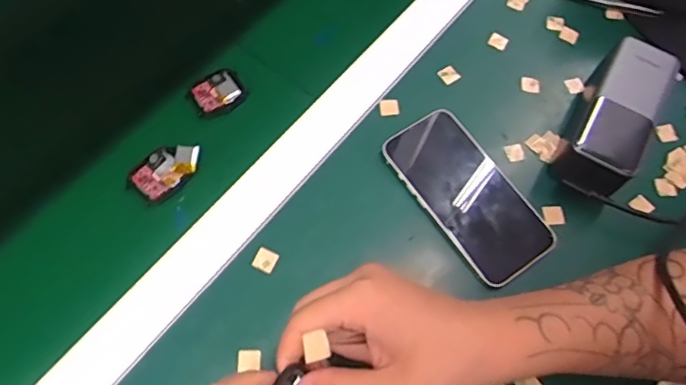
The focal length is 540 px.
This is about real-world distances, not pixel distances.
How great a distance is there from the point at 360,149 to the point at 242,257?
0.426ft

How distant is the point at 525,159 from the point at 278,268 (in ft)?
0.74

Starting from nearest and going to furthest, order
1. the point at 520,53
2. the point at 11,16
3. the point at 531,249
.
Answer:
1. the point at 531,249
2. the point at 520,53
3. the point at 11,16

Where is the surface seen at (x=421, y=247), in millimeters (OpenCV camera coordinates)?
(61, 43, 421)

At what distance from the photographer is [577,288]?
34.7 cm

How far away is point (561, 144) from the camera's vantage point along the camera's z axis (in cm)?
46.0

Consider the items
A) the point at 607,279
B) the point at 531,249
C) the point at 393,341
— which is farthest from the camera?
the point at 531,249

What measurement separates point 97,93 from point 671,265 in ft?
2.08

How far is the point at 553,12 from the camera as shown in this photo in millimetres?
526

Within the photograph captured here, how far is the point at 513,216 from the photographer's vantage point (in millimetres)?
427

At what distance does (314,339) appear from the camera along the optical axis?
0.29 m

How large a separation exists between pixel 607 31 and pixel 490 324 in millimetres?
352

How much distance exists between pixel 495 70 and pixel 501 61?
0.45 inches

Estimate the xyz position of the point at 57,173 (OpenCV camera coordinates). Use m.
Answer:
(-0.356, -0.024, 0.677)

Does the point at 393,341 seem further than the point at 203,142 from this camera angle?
No

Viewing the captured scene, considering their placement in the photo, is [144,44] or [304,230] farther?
[144,44]

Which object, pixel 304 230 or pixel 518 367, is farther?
pixel 304 230

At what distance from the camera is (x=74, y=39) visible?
2.111 ft

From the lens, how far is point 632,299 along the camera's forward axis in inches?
13.22

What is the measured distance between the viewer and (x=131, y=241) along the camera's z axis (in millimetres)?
425

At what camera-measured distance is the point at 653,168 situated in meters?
0.46

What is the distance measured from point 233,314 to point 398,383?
0.489 ft

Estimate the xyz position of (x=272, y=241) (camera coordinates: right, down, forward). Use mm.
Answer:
(-54, 37, 416)
